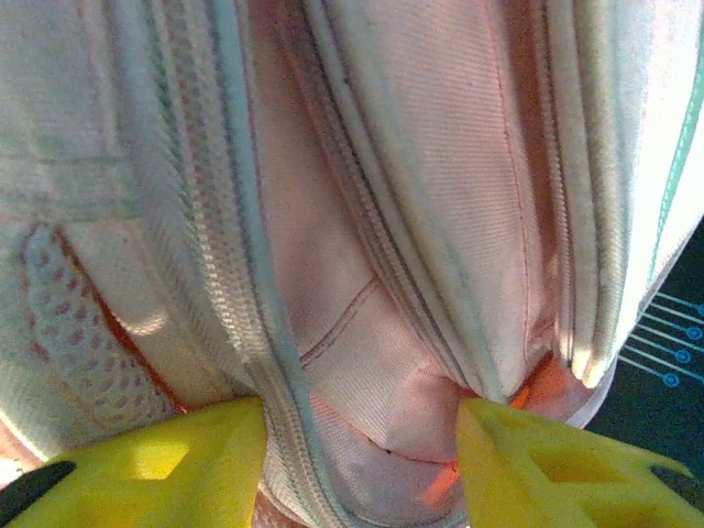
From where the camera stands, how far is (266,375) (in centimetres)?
7.5

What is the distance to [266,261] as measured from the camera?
66 millimetres

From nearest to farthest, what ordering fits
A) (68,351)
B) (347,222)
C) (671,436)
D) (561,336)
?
(68,351) < (347,222) < (561,336) < (671,436)

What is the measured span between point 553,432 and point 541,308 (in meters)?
0.045

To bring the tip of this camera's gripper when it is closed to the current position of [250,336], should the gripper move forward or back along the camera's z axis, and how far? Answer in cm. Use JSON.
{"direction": "back", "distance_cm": 2.3}

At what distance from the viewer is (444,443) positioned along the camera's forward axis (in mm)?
118

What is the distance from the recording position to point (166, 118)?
5.3 centimetres

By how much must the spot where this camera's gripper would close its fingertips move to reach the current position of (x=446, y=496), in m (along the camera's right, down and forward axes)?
(0.025, 0.030, 0.024)

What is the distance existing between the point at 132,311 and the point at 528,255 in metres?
0.084

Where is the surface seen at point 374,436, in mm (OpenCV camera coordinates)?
(6, 42, 105)

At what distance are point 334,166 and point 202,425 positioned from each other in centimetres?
5.1

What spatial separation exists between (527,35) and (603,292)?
0.193 feet

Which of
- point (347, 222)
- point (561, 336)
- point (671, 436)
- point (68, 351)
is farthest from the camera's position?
point (671, 436)

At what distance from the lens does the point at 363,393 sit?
0.326 ft

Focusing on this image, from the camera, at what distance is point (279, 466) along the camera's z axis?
8.8cm

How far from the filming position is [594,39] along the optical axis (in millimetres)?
69

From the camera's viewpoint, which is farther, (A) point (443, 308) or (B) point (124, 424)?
(A) point (443, 308)

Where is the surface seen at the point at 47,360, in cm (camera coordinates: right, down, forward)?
(-4.2, 1.3, 5.8)

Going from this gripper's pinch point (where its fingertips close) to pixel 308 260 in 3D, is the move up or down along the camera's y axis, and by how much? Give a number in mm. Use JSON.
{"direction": "up", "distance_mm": 35}

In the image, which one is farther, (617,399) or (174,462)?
(617,399)

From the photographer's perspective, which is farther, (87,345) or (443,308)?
(443,308)

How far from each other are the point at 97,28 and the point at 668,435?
2.401ft

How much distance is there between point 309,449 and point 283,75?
69 millimetres

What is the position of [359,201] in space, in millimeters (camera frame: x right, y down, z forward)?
(1, -11, 79)

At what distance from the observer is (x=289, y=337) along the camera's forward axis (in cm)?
7.4

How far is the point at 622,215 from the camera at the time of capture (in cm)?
8.6

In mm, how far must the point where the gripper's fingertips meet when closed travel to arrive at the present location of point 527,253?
55
